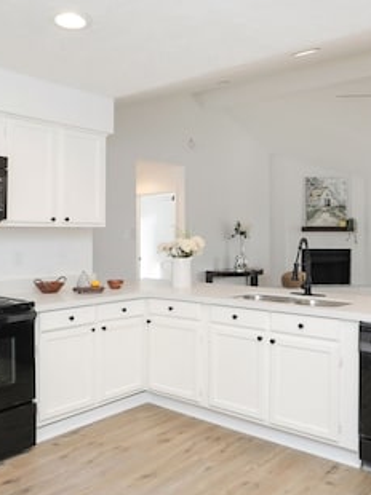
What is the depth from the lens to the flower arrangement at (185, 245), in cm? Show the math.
Edges: (159, 245), (205, 246)
Actual size parallel to the image plane ≈ 34.8 cm
Size in pixels = √((205 − 159)² + (246 − 245)²) = 46 px
Focal length ≈ 510 px
Distance from the camera = focal length × actual size / size in pixels = 510 × 34.8 / 46 = 385.8 cm
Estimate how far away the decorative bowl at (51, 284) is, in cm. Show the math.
Edges: (33, 284), (66, 281)
Actual size parallel to the image plane ≈ 22.9 cm
Size in pixels = √((66 − 33)² + (284 − 281)²) = 33 px
Distance from the camera = focal length × actual size / size in pixels = 510 × 22.9 / 33 = 353.9 cm
